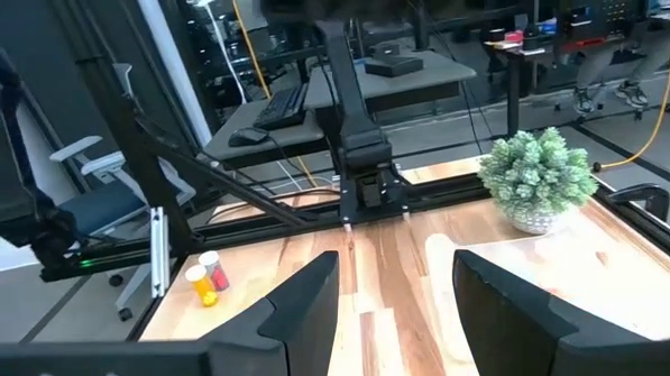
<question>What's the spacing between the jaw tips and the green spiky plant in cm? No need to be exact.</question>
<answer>43 cm</answer>
